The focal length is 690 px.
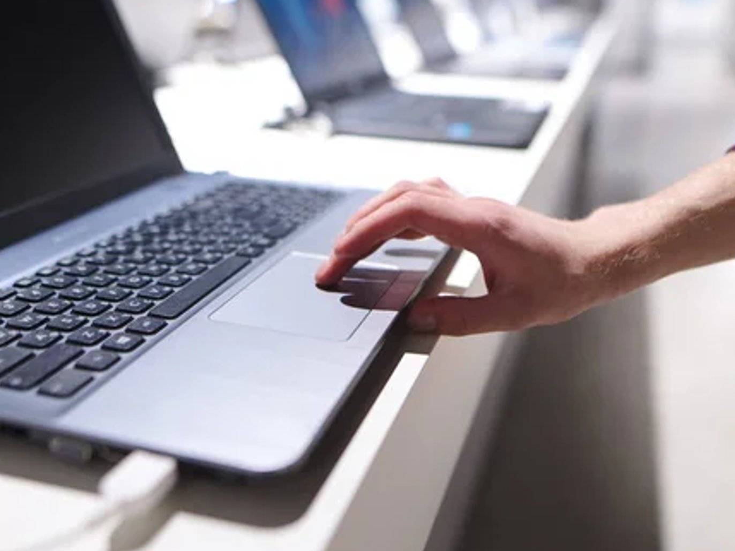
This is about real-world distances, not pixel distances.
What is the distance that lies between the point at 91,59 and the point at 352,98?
0.53 metres

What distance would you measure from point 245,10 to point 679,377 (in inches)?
50.2

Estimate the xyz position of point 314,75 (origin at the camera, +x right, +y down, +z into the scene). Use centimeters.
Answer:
(-8, -31, 106)

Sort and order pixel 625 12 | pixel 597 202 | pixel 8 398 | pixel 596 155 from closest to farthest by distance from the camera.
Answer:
1. pixel 8 398
2. pixel 597 202
3. pixel 596 155
4. pixel 625 12

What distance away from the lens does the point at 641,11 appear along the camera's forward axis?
15.7 feet

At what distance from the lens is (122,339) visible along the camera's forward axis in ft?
1.22

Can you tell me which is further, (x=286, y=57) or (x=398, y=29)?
(x=398, y=29)

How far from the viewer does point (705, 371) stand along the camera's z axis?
4.75 feet

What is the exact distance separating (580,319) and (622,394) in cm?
35

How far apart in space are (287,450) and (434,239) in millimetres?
271

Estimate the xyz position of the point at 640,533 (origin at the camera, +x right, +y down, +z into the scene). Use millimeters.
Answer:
(406, 383, 1030)

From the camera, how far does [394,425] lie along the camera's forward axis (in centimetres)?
35

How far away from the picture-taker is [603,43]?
1.86m

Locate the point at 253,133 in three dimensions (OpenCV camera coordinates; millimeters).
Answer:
(-153, -192, 932)

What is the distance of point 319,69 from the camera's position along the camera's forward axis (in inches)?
42.5

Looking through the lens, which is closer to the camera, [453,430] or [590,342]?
[453,430]

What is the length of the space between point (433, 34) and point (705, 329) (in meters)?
0.97

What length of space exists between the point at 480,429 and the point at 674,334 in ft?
2.51

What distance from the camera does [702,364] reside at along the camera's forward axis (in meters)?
1.47

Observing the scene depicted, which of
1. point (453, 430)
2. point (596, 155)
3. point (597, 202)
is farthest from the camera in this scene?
point (596, 155)

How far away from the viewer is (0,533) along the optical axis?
0.93 feet

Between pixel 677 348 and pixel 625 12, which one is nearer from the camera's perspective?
pixel 677 348

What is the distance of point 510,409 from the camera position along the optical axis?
4.44ft
